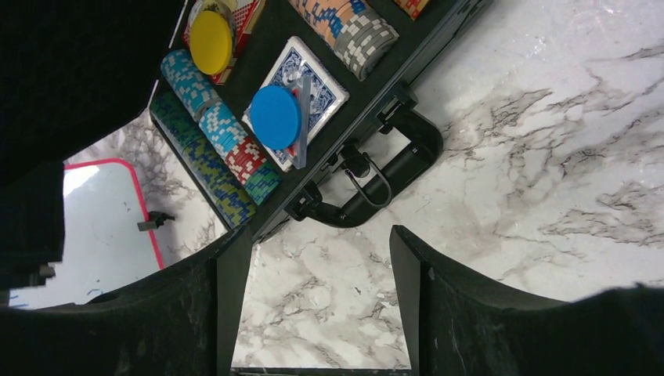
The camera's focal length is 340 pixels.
Which one is farther, camera-wise: the point at (x=543, y=131) or the point at (x=450, y=168)? Answer: The point at (x=450, y=168)
Which one is farther, camera-wise: the point at (x=153, y=88) or the point at (x=366, y=221)? Answer: The point at (x=153, y=88)
Which one is farther, camera-wise: the point at (x=311, y=150) or the point at (x=296, y=348)? Answer: The point at (x=296, y=348)
From this vantage point, how far off is the point at (x=623, y=283)? Answer: 9 inches
